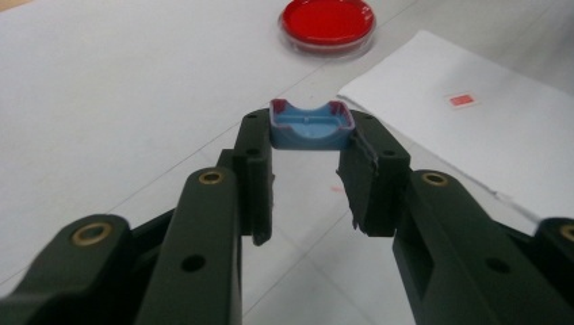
What depth does the camera see the spot at 395,68 at?
[A] 31.1 cm
[B] 11.2 cm
[C] 15.7 cm
[D] 22.1 cm
=> D
what's the real distance the spot at 459,252 to the spot at 274,157
[A] 13.6 cm
[B] 19.0 cm
=> A
From where this photo was taken, how far away is the spot at 358,69?
[A] 97.1 cm
[B] 10.6 cm
[C] 46.4 cm
[D] 22.2 cm
=> D
So how far away from us is the spot at 38,180 in this picture?
[A] 9.2 cm
[B] 17.5 cm
[C] 33.1 cm
=> B
If I'm looking through this camera, how far away is the spot at 276,132?
[A] 12.5 cm
[B] 18.8 cm
[C] 28.3 cm
[D] 8.3 cm
=> D
Report the point-to-point distance between the spot at 395,68 and the spot at 38,180.
[A] 15.5 cm
[B] 64.8 cm
[C] 25.0 cm
[D] 40.2 cm
=> C
How far back from the lens is the spot at 459,252?
[A] 4.9 cm
[B] 9.6 cm
=> A
